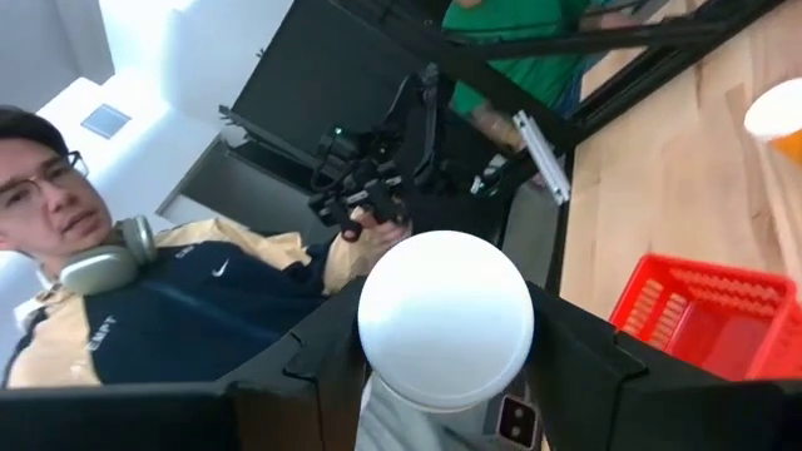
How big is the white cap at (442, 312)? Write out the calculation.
True size ~ 3.5 cm
Endpoints: (406, 240), (485, 399)
Size in the image = sqrt((485 - 406)**2 + (399 - 240)**2) = 178 px
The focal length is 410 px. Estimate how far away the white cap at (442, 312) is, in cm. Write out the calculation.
Depth = focal length * true size / size in the image = 410 * 3.5 / 178 = 8.1 cm
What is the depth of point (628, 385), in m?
0.058
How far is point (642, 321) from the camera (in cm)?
33.3
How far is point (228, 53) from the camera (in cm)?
271.6
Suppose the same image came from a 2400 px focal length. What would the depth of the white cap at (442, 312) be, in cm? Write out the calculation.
Depth = focal length * true size / size in the image = 2400 * 3.5 / 178 = 47.2 cm
